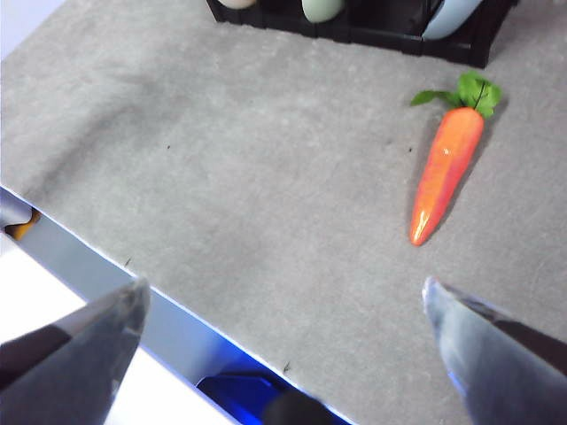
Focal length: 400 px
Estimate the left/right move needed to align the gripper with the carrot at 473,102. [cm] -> 17.9 centimeters right
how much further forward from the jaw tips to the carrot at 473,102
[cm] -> about 28.7 centimeters
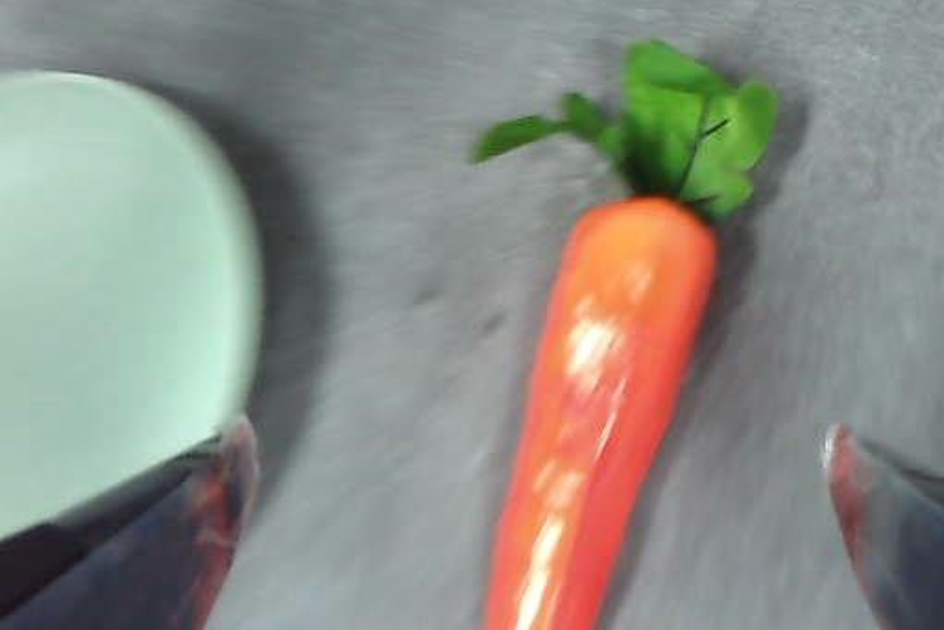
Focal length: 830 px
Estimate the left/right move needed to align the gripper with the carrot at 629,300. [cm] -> 2.0 centimeters right
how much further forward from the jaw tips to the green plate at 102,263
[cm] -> about 15.1 centimeters
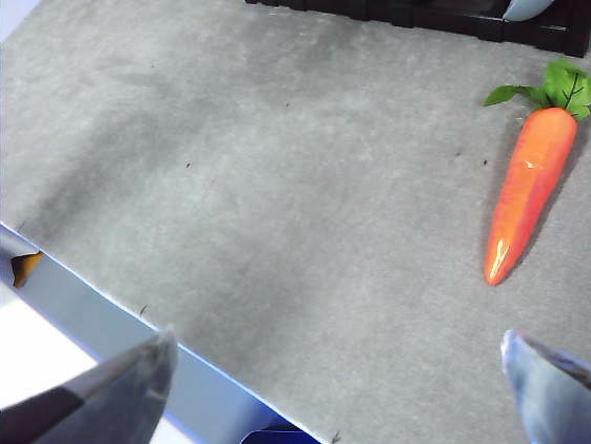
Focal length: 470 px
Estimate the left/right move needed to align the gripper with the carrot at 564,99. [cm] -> 17.0 centimeters right
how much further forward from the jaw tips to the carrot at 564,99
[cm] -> about 27.0 centimeters
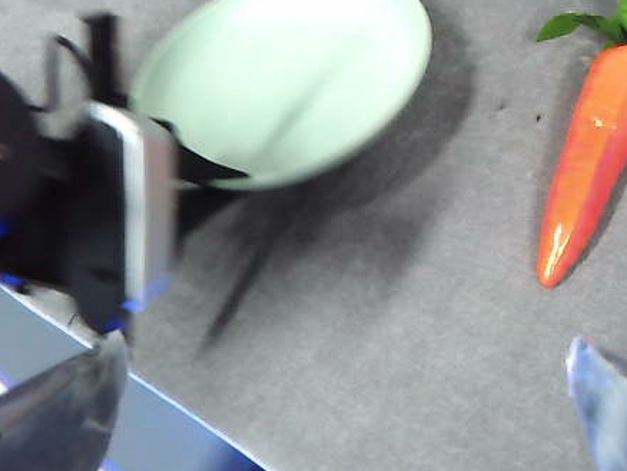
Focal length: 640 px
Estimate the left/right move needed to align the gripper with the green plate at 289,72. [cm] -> 4.3 centimeters left
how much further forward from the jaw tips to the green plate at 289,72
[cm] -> about 34.1 centimeters
